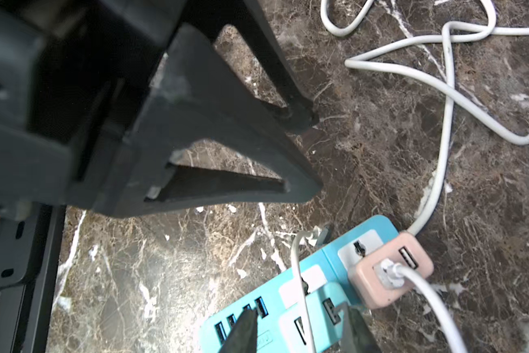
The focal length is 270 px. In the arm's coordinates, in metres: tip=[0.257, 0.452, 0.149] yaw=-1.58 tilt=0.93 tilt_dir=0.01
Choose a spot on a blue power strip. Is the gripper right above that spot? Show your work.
Blue power strip: at (272, 298)
Going straight down, the gripper lands at: (299, 319)
Offset right in the picture ≈ -0.020 m
Offset up in the picture ≈ 0.012 m
Picture right, in the arm's axes = (cos(yaw), sin(yaw)) = (cos(-1.58), sin(-1.58)) = (-0.009, -1.000)
Picture up, in the arm's axes = (-sin(yaw), cos(yaw)) = (1.000, -0.009)
Move = offset right × picture right + offset up × picture up = -0.020 × (-0.009, -1.000) + 0.012 × (1.000, -0.009) = (0.012, 0.020) m
Target = tip + move = (0.257, 0.452) + (0.012, 0.020) = (0.269, 0.472) m
Length of the move = √(0.012² + 0.020²) = 0.023 m
Lined up (within 0.02 m)? 0.023 ≥ 0.02, so no
